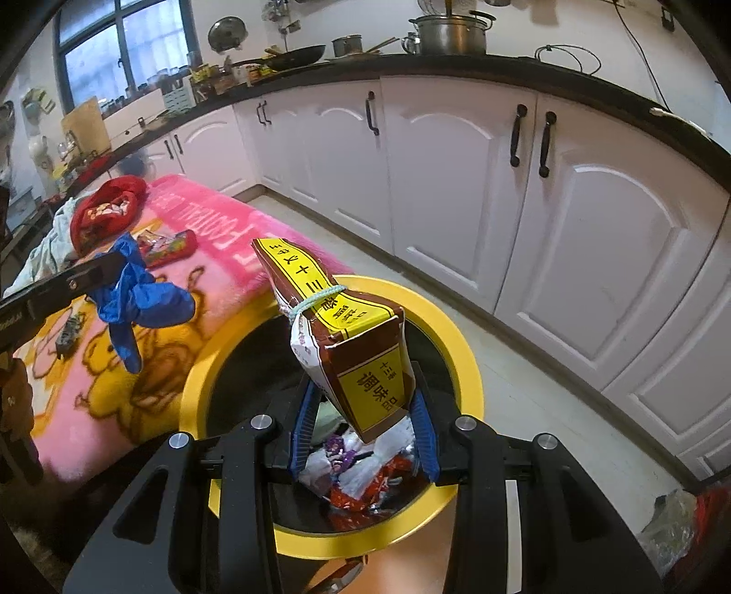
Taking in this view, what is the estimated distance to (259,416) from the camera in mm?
78

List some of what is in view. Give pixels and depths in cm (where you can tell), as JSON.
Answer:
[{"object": "red cloth", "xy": [108, 210]}, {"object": "bin", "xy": [466, 366], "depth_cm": 21.4}]

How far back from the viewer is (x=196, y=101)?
4.543 ft

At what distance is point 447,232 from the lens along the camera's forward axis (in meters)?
0.699

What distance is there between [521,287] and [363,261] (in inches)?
25.67

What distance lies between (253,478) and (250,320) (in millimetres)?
253

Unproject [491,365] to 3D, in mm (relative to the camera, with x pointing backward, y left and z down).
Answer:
(-730, -366, 189)

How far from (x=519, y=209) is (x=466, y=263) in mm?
244

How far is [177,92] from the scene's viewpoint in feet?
4.131

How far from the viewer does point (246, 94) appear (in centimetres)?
105.6

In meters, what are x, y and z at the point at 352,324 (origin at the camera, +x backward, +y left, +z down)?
(-0.083, 0.003, 0.007)

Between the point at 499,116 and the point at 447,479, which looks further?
the point at 499,116

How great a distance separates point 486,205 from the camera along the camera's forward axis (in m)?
0.552

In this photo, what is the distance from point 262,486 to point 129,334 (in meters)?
0.132

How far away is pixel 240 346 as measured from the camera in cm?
28.4

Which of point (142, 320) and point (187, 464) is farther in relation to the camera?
point (142, 320)

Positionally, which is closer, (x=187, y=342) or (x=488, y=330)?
(x=187, y=342)

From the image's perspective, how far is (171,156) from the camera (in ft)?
3.788
